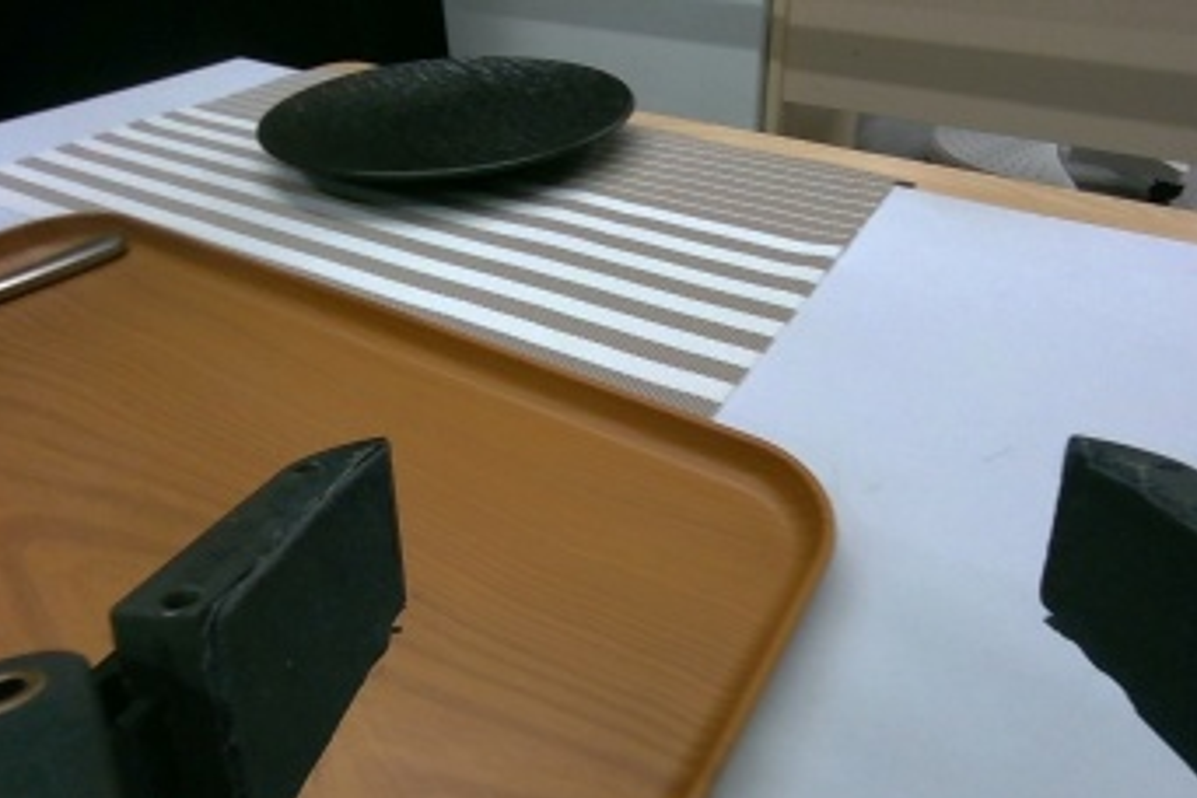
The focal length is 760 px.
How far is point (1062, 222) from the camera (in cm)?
35.8
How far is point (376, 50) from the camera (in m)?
1.373
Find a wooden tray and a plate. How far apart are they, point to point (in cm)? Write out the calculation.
Wooden tray: at (617, 533), depth: about 20.6 cm
Plate: at (442, 117), depth: about 45.6 cm
Difference in the image plane: about 24.3 cm
Depth difference = 45.6 - 20.6 = 25.0 cm
Distance = sqrt(difference in the image plane^2 + depth difference^2) = sqrt(24.3^2 + 25.0^2) = 34.9 cm
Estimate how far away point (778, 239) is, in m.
0.346
